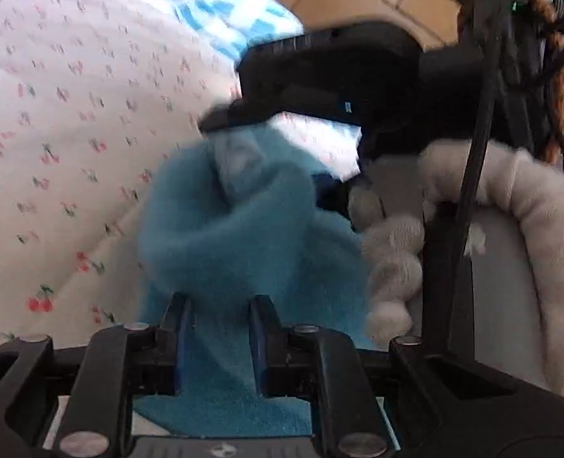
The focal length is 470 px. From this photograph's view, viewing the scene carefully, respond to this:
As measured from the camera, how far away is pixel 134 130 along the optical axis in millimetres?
359

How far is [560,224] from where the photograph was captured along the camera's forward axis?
13.3cm

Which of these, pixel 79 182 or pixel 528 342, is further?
pixel 79 182

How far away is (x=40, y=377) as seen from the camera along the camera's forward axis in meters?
0.079

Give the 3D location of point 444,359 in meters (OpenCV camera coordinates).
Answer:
(0.033, 0.026, 0.089)

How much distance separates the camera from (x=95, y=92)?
0.367 m

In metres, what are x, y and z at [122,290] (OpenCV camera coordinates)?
(-0.085, 0.034, 0.243)

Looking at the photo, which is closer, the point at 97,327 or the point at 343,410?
the point at 343,410

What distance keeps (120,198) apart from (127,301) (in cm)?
8.2

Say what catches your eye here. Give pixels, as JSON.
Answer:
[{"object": "teal fleece garment", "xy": [251, 224]}]

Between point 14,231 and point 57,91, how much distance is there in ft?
0.533

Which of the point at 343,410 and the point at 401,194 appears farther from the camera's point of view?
the point at 401,194

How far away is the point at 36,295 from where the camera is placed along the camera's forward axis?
0.203 meters

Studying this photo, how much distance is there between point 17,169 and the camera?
0.256 metres

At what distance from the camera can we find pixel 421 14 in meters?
2.041

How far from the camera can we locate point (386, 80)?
0.183 meters

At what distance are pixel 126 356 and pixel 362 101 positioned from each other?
15.2 cm

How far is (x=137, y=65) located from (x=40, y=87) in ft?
0.498
